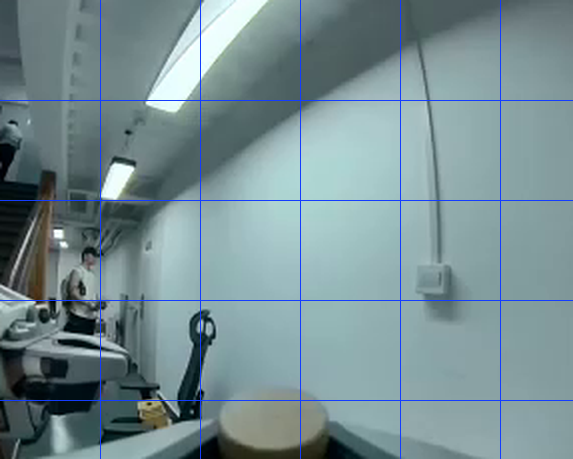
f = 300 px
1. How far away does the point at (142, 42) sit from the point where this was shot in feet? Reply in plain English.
Approximately 5.1ft.
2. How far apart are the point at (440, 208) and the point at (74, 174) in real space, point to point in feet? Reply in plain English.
Somewhere around 13.7ft.
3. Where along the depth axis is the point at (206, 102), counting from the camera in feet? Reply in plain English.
7.2ft or so.
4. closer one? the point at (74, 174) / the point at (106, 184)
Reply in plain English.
It's the point at (106, 184).
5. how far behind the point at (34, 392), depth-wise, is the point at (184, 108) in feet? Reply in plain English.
Looks like 6.6ft.
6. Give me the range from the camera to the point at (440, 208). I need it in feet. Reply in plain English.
Its depth is about 2.9ft.
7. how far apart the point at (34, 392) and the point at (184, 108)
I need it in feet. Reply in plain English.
Just about 7.8ft.
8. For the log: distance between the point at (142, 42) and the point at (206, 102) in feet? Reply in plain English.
Looks like 2.3ft.
